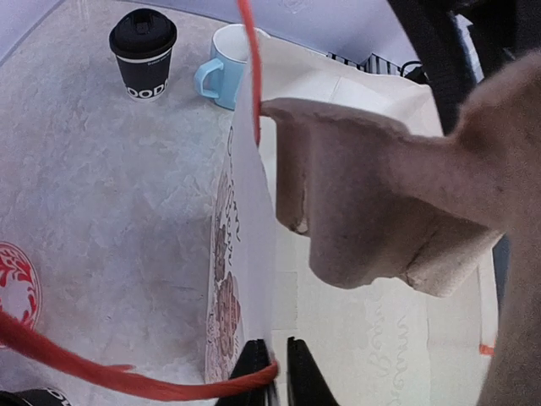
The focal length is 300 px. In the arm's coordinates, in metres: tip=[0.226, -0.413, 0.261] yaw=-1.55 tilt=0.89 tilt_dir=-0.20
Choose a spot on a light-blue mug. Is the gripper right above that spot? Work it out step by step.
Light-blue mug: pixel (218, 76)
Going straight down, the gripper lands at: (218, 332)
Offset right in the picture ≈ -0.022 m
Offset up in the picture ≈ 0.304 m
Picture right, in the arm's axes = (cos(yaw), sin(yaw)) = (cos(-1.55), sin(-1.55)) = (0.021, -1.000)
Picture up, in the arm's axes = (-sin(yaw), cos(yaw)) = (1.000, 0.021)
Move = offset right × picture right + offset up × picture up = -0.022 × (0.021, -1.000) + 0.304 × (1.000, 0.021) = (0.304, 0.028) m
Goal = tip + move = (0.226, -0.413) + (0.304, 0.028) = (0.530, -0.385) m
Distance to move = √(0.304² + 0.028²) = 0.305 m
Lined up (within 0.02 m)? 0.305 ≥ 0.02, so no
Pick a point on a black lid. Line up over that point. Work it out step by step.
Black lid: pixel (145, 33)
Going straight down, the gripper lands at: (218, 332)
Offset right in the picture ≈ -0.121 m
Offset up in the picture ≈ 0.322 m
Picture right, in the arm's axes = (cos(yaw), sin(yaw)) = (cos(-1.55), sin(-1.55)) = (0.021, -1.000)
Picture up, in the arm's axes = (-sin(yaw), cos(yaw)) = (1.000, 0.021)
Move = offset right × picture right + offset up × picture up = -0.121 × (0.021, -1.000) + 0.322 × (1.000, 0.021) = (0.319, 0.128) m
Goal = tip + move = (0.226, -0.413) + (0.319, 0.128) = (0.545, -0.285) m
Distance to move = √(0.319² + 0.128²) = 0.344 m
Lined up before moving (within 0.02 m)? 0.344 ≥ 0.02, so no
